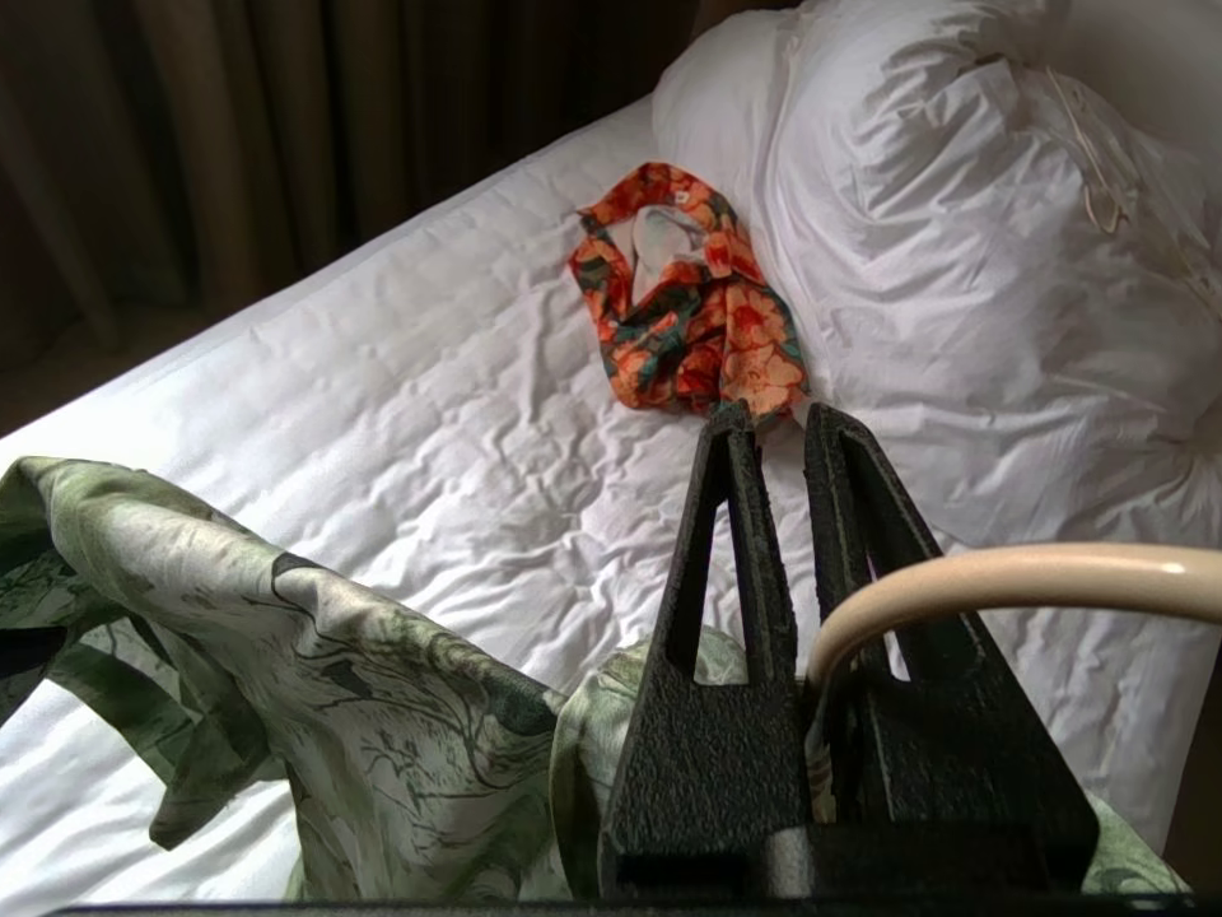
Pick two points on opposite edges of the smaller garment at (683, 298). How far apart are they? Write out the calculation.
Real size ~ 22.3 cm
Opposite edges: (596, 328), (760, 272)
Size in pixels = sqrt((760 - 596)**2 + (328 - 272)**2) = 173 px
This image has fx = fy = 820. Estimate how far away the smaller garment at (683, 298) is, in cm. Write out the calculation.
Depth = focal length * real size / size in pixels = 820 * 22.3 / 173 = 105.7 cm
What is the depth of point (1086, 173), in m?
0.935
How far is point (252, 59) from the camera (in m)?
1.447
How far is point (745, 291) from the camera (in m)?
1.028
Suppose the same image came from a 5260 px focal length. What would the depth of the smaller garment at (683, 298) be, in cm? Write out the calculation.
Depth = focal length * real size / size in pixels = 5260 * 22.3 / 173 = 678.0 cm
